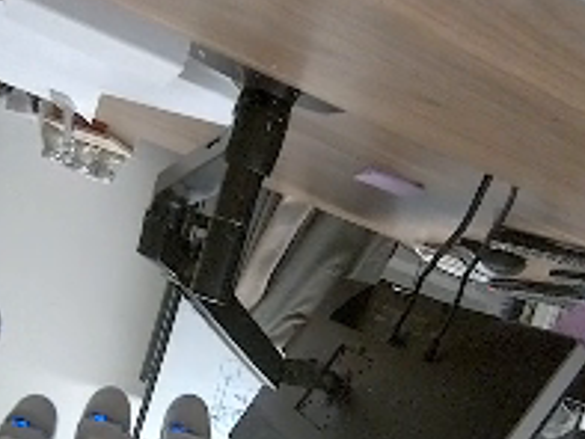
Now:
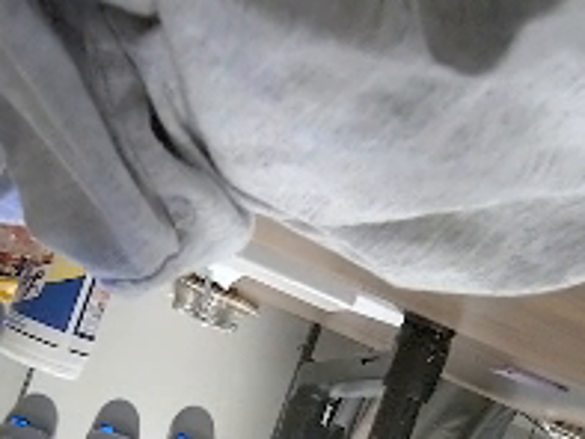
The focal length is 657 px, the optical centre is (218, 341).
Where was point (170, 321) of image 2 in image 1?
[51, 184]
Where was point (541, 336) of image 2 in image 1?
[361, 58]
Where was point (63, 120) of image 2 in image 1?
out of view
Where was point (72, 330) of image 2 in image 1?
out of view
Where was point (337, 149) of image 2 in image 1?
out of view
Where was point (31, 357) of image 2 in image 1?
out of view
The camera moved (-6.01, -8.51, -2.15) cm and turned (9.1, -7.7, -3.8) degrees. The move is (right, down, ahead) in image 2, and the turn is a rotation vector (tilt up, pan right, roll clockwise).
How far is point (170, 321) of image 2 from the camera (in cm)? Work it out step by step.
In image 1: (51, 184)
Lens distortion: small, but non-square pixels can throw off triangulation
Depth ≈ 215.5 cm
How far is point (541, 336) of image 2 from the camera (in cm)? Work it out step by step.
In image 1: (361, 58)
Lens distortion: small, but non-square pixels can throw off triangulation
Depth ≈ 42.7 cm
